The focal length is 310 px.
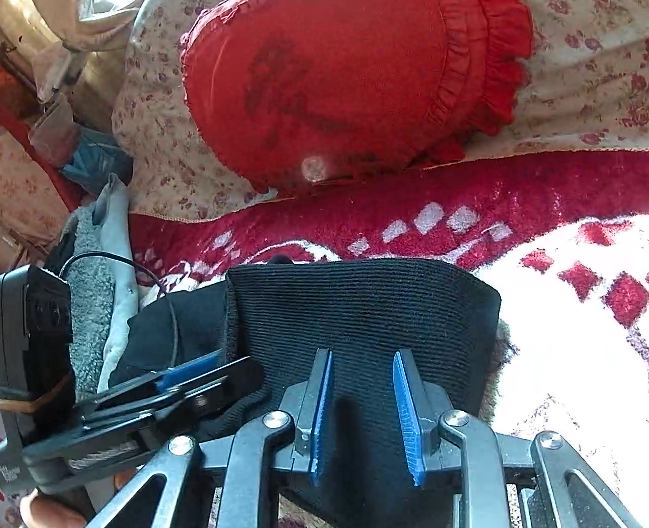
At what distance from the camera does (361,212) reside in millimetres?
271

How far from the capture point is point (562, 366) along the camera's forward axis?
111 mm

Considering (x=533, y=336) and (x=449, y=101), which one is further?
(x=449, y=101)

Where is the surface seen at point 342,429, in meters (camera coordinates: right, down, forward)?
(0.006, 0.071, 0.122)

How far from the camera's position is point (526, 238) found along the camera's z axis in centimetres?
16.3

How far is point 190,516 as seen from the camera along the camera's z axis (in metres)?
0.051

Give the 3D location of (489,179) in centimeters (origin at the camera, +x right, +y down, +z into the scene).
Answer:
(12.5, -6.7, 21.2)

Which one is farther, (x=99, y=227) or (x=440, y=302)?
(x=99, y=227)

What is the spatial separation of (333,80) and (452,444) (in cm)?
29.9

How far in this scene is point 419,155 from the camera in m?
0.311

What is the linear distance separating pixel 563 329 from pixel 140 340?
15.49 inches

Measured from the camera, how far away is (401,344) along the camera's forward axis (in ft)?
0.427

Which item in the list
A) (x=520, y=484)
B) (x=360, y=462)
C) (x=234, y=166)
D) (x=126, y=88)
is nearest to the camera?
(x=520, y=484)

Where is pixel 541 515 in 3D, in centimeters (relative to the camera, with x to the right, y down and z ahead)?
(4.9, 5.9, 4.2)

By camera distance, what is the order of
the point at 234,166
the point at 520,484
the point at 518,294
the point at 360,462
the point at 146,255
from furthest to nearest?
the point at 146,255, the point at 234,166, the point at 518,294, the point at 360,462, the point at 520,484

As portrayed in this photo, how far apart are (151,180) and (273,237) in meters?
0.548

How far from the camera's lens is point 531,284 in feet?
0.473

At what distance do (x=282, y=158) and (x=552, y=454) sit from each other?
36.3cm

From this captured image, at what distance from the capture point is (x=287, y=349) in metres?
0.167

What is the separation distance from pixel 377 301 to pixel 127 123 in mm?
899

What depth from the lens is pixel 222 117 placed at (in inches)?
13.66

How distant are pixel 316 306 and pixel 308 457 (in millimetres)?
98

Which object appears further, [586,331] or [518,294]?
[518,294]
